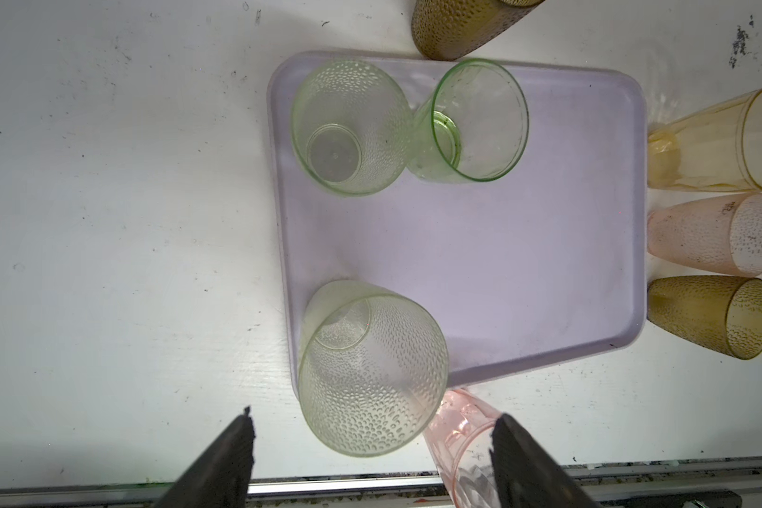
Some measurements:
Determine where the dark brown dimpled translucent tumbler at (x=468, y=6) lies with respect to the gripper's fingertips, reporting x, y, z in cm with camera axes x right, y down, z forward. -> (6.2, -19.4, 10.7)
